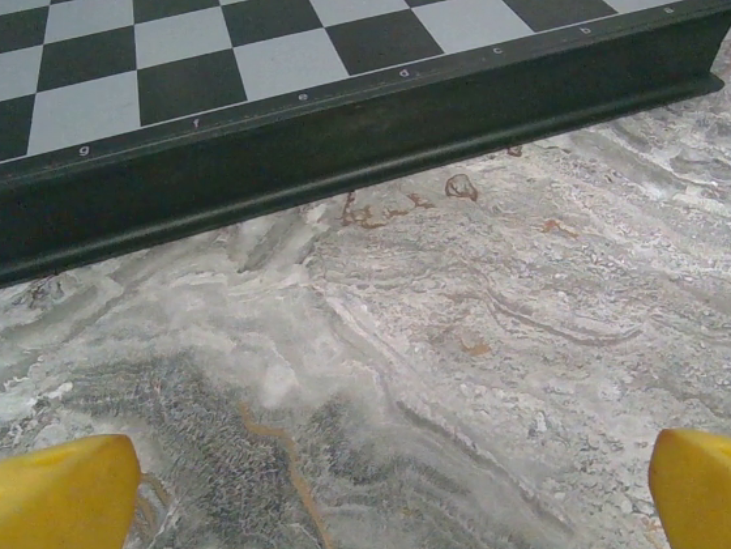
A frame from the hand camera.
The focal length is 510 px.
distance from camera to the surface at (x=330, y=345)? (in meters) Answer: 0.174 m
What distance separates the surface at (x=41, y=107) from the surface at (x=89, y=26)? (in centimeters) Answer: 6.1 cm
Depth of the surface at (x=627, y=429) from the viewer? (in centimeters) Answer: 14.9 cm
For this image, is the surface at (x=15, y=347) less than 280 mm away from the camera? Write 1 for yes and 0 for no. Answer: 1
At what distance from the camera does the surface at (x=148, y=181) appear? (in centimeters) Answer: 19.0 cm
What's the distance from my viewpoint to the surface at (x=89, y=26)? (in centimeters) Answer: 23.6 cm
